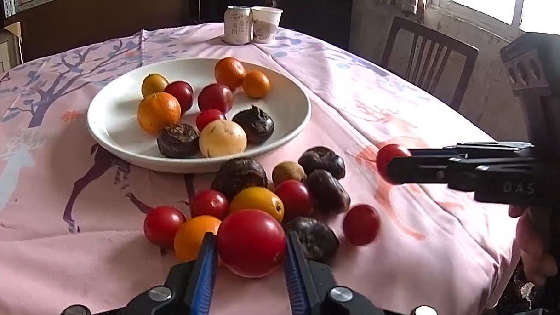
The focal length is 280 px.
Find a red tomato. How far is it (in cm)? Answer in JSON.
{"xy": [251, 242], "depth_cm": 10.8}
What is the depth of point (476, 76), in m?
1.050
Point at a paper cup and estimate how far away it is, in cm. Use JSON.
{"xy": [266, 22], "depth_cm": 59.5}
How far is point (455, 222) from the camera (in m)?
0.211
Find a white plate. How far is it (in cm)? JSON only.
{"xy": [116, 126], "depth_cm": 29.6}
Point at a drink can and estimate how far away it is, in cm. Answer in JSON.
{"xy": [237, 25], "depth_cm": 58.6}
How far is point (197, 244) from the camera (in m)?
0.165
